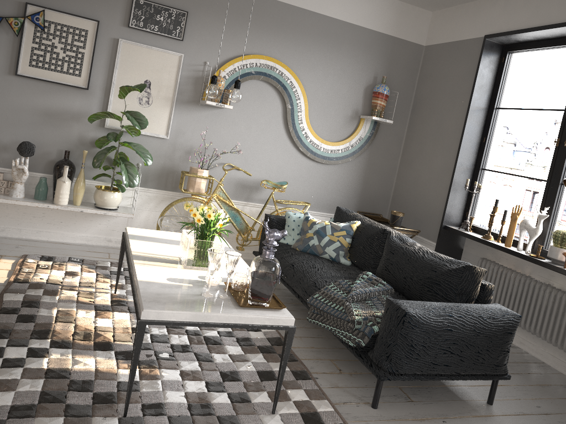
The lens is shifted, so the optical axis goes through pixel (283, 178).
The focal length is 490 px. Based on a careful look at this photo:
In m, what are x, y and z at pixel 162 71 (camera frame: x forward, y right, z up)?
(4.51, -1.11, 0.99)

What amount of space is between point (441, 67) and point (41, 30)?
3.84 m

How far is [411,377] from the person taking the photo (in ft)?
8.63

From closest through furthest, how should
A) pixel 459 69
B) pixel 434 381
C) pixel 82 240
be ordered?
pixel 434 381
pixel 82 240
pixel 459 69

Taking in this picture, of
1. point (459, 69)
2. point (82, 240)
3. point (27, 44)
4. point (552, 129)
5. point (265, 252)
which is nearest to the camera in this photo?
point (265, 252)

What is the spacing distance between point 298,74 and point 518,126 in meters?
43.4

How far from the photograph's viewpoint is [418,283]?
319cm

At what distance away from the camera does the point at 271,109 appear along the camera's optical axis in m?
4.95

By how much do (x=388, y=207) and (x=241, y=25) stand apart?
2597 mm

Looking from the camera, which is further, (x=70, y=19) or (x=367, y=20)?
(x=367, y=20)

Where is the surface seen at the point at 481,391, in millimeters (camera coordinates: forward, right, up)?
(3104, 1261, -1351)

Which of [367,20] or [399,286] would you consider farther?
[367,20]

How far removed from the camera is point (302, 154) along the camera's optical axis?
515 cm

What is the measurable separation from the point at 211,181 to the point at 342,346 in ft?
7.15

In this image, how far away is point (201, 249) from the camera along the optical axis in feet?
8.93

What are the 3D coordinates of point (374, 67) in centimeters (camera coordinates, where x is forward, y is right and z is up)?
(529, 99, 120)

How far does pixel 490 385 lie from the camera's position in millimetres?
3209

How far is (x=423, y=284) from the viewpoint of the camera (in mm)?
3151

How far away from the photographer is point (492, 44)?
15.0ft

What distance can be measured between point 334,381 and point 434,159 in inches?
113

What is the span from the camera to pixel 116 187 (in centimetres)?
446

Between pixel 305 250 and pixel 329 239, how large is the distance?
0.75ft

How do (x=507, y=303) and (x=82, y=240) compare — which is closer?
(x=507, y=303)
